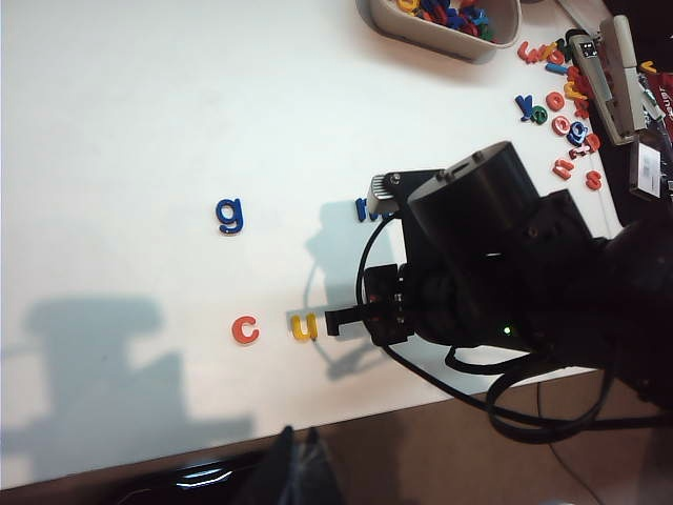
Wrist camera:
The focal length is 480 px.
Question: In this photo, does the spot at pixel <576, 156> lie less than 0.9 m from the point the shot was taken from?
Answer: Yes.

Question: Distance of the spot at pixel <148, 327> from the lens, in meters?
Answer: 0.397 m.

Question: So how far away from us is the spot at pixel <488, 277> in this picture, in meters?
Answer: 0.241 m.

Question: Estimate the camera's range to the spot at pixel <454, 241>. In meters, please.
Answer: 0.239 m.

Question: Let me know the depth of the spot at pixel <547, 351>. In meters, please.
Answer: 0.229 m.

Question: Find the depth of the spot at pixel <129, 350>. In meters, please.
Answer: 0.389 m.

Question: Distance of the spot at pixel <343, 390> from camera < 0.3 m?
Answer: No.

